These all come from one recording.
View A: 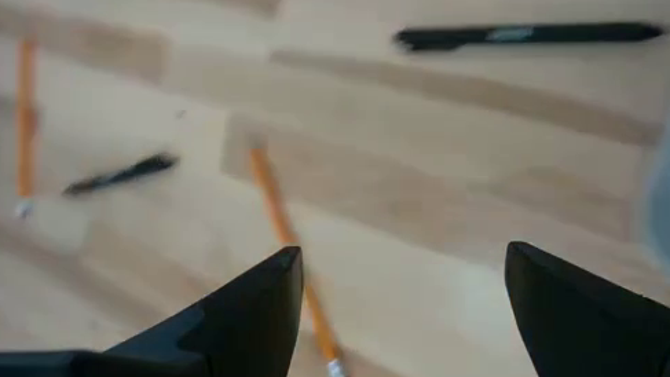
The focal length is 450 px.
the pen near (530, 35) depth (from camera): 23.5 cm
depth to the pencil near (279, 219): 32.7 cm
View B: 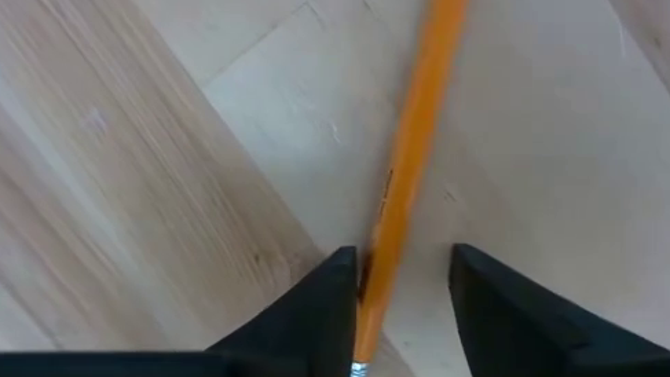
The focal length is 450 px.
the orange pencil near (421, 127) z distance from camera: 10.2 cm
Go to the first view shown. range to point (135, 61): 38.2 cm
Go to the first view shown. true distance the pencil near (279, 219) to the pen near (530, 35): 20.2 cm
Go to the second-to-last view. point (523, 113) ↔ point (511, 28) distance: 4.8 cm
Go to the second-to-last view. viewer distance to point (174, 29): 35.9 cm
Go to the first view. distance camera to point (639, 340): 6.0 cm
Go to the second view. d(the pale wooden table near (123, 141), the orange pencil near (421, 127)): 7.5 cm
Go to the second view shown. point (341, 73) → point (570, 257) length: 7.1 cm
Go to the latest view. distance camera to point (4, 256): 12.6 cm
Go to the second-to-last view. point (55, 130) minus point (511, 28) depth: 20.0 cm
